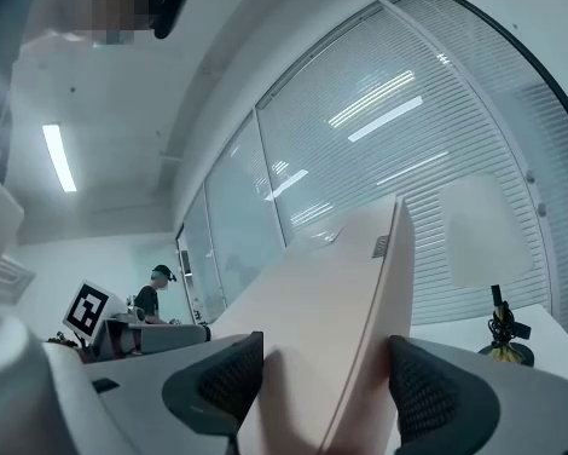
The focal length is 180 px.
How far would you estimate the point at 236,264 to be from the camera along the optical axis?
4.926 ft

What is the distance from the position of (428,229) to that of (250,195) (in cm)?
111.2

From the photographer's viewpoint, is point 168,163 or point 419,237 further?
point 168,163

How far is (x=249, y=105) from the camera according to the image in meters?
1.350

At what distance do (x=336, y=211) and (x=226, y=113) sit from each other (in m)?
1.576

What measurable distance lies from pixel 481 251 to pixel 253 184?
1.270 m

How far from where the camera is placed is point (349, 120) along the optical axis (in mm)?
741

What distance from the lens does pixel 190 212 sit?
8.205ft

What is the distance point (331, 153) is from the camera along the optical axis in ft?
2.673

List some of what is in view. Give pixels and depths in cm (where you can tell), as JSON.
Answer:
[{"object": "table", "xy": [537, 341]}, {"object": "box", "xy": [331, 349], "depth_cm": 7.7}]

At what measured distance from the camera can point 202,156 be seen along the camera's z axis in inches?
82.63

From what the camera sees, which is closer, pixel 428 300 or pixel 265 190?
pixel 428 300

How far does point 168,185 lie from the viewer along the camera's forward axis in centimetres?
358.4

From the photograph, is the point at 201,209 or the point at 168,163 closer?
the point at 201,209

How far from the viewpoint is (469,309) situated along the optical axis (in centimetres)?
37.4

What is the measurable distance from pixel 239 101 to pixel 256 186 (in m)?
0.893

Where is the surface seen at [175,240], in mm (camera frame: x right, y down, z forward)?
(-2140, 217, 3454)

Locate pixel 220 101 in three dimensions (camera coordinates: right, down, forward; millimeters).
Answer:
(-729, -1365, 1802)
